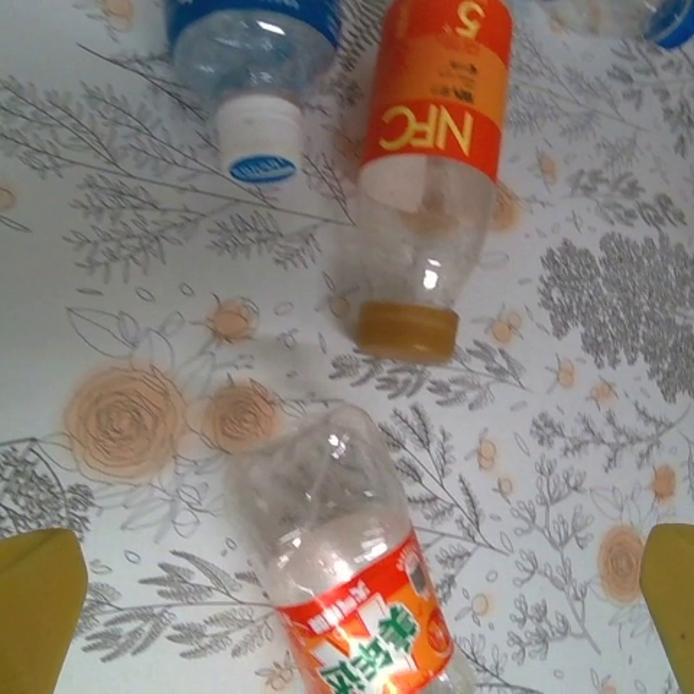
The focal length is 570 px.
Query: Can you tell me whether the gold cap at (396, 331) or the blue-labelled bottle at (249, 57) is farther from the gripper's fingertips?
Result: The blue-labelled bottle.
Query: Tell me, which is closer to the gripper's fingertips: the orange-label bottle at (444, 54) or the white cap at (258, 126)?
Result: The white cap.
